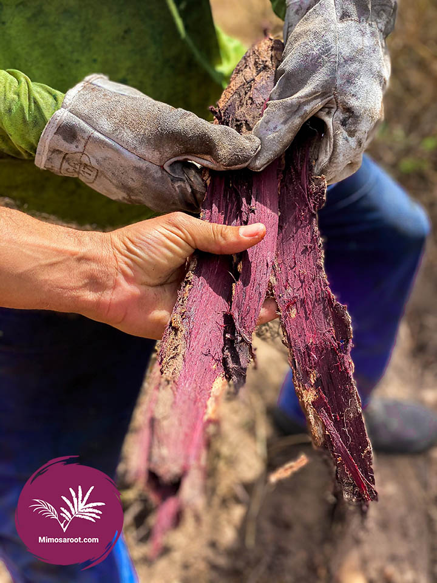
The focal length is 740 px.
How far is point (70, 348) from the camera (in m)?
0.983
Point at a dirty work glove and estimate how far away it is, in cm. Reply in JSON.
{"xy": [137, 146], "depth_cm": 74.8}
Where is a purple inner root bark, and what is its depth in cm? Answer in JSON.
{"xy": [318, 328], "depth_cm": 74.3}
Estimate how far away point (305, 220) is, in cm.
77.6
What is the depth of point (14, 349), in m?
0.937
